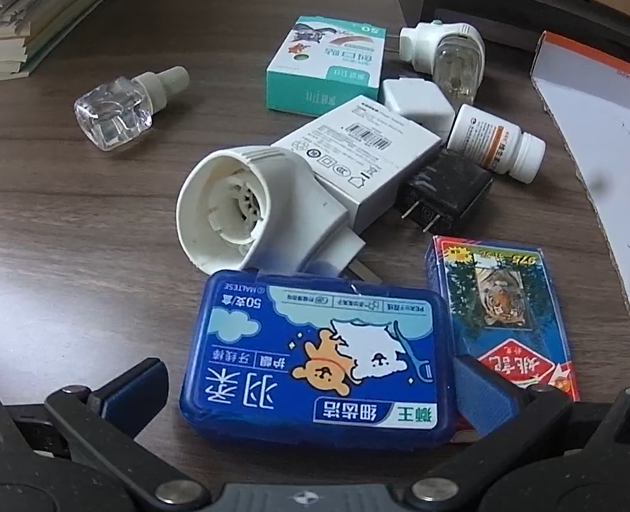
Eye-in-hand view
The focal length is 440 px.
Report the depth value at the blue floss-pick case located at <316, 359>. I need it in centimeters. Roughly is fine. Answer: 13cm
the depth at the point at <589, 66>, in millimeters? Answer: 323mm
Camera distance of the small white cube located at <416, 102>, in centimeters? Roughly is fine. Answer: 25cm
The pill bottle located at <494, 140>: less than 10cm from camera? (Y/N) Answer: N
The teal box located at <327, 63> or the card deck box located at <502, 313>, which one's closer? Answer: the card deck box
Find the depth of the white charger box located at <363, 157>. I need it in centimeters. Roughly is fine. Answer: 21cm
